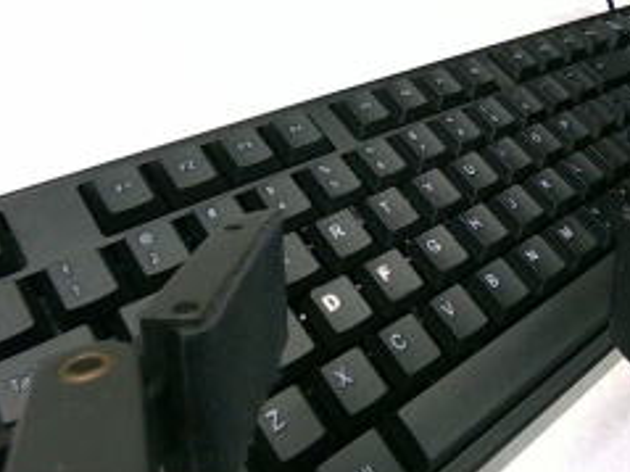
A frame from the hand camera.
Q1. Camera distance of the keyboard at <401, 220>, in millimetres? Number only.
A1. 176

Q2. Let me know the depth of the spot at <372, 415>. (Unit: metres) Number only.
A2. 0.145

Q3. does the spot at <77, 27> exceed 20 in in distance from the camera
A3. No.

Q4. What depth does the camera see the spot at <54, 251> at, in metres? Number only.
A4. 0.159

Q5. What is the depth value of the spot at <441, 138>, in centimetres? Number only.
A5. 20.5

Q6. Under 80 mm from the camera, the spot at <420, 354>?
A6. No.

